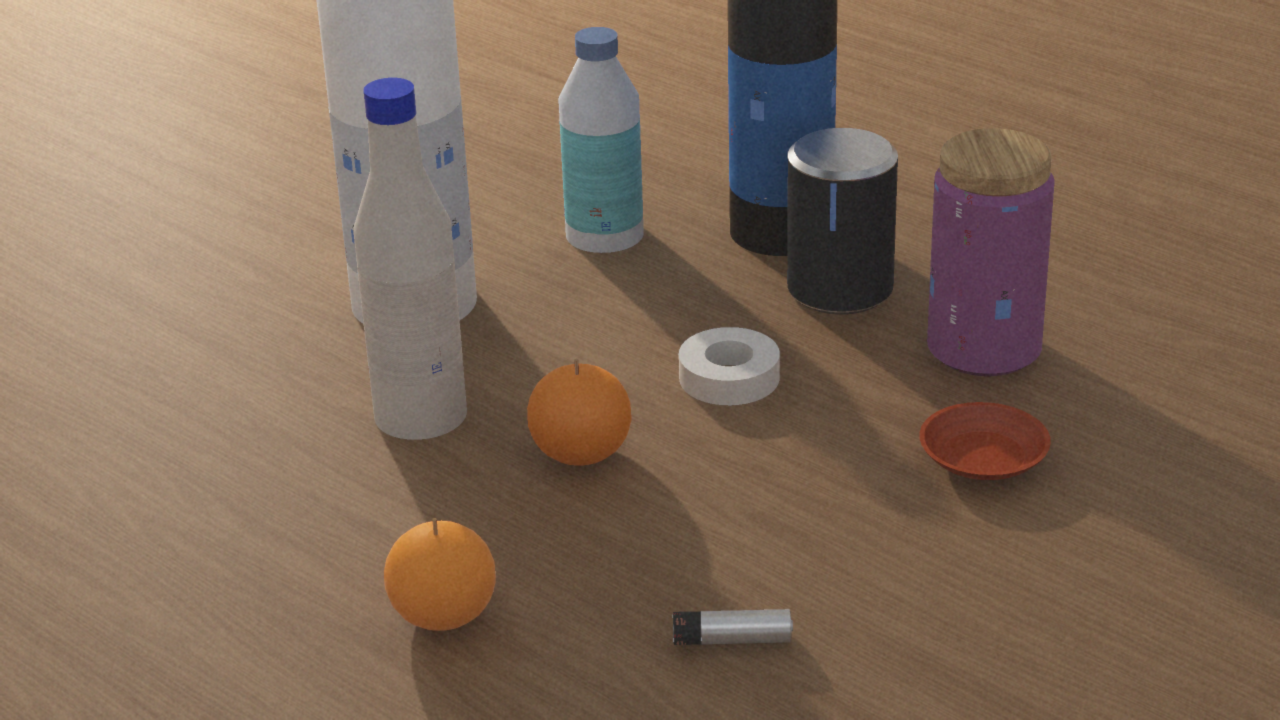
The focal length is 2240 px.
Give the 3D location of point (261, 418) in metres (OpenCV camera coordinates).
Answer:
(-0.245, 0.038, 1.449)

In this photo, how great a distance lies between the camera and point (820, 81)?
1547 mm

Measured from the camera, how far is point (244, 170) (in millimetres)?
1752

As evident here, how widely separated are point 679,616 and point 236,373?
0.415 m

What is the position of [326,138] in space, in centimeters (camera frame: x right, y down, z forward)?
(-25.2, -17.8, 179.5)

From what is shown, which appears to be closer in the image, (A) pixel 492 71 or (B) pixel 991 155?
(B) pixel 991 155

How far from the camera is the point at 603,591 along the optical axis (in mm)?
1284

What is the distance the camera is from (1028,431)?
1392 mm

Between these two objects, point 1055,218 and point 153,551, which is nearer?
point 153,551

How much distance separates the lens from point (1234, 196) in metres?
1.666

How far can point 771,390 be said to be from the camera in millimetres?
1456

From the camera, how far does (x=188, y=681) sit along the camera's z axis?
122.7 cm

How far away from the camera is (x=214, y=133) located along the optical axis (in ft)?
5.936

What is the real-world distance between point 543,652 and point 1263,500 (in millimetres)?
445

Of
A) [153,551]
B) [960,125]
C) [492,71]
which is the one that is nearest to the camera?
[153,551]

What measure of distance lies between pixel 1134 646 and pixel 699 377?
349mm

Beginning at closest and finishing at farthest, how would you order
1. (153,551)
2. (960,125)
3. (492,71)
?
(153,551) < (960,125) < (492,71)

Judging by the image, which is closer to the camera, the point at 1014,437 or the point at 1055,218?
the point at 1014,437

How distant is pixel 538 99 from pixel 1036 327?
0.554 metres

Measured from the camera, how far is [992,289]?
1424 mm

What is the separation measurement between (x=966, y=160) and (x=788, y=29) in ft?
0.598

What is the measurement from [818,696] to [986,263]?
346 millimetres

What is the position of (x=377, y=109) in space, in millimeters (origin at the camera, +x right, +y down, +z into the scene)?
(-155, -148, 1318)
